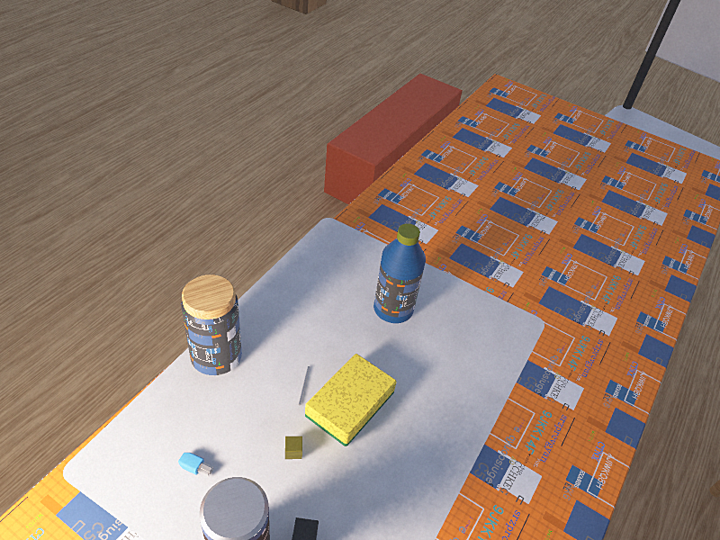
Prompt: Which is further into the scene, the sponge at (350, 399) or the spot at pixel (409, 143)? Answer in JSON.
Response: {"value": "spot at pixel (409, 143)"}

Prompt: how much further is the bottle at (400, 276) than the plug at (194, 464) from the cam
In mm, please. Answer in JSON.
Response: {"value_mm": 124}

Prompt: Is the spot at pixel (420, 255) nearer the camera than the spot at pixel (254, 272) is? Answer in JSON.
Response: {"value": true}

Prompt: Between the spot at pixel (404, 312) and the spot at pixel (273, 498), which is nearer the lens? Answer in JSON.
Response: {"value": "spot at pixel (273, 498)"}

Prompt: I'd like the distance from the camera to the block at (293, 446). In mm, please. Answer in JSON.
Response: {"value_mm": 759}

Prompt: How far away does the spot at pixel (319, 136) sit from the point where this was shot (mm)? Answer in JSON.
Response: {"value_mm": 2551}

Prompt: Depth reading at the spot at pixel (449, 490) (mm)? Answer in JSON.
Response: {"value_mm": 761}

